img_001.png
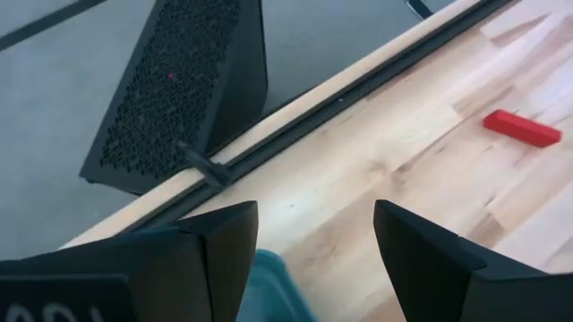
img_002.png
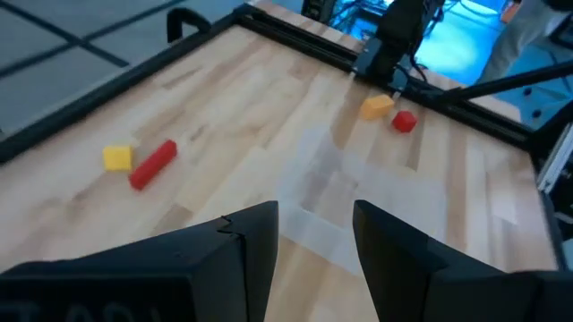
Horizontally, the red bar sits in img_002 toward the left.
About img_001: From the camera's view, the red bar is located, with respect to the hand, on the right.
